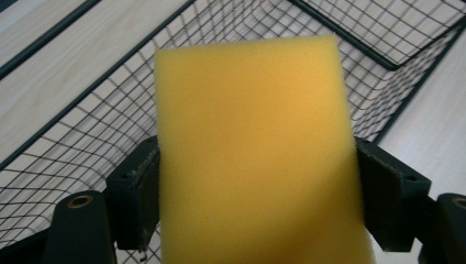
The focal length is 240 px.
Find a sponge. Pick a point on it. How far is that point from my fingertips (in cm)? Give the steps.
Where the fingertips would meet: at (253, 148), depth: about 11.4 cm
Sponge: at (258, 160), depth: about 8.1 cm
Ahead = object depth - fingertip depth = 8.1 - 11.4 = -3.3 cm
Right of the fingertips: about -0.1 cm
Down from the fingertips: about 0.2 cm
Total distance = sqrt(ahead^2 + right^2 + down^2) = sqrt((-3.3)^2 + (-0.1)^2 + 0.2^2) = 3.3 cm
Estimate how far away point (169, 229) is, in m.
0.080
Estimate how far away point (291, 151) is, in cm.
8.2
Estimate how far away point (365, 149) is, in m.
0.083
